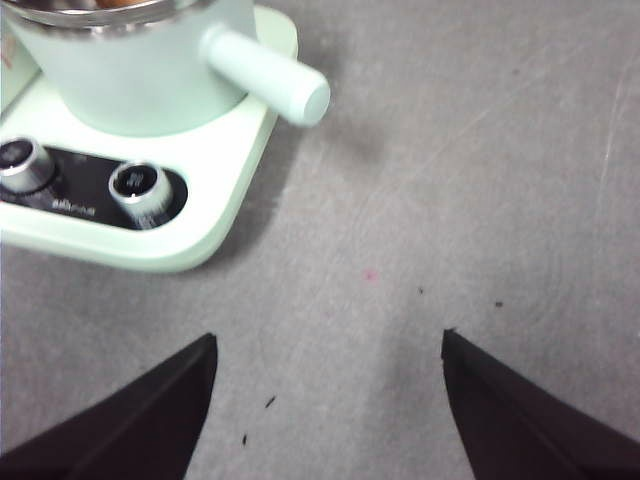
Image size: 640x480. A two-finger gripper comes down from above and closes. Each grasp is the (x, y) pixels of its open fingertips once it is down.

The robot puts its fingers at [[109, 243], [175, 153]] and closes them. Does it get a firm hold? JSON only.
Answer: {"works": false, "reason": "blocked"}

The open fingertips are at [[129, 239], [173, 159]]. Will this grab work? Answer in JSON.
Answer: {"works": false, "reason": "blocked"}

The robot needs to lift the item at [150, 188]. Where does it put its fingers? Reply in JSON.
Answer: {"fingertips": [[107, 207], [182, 185]]}

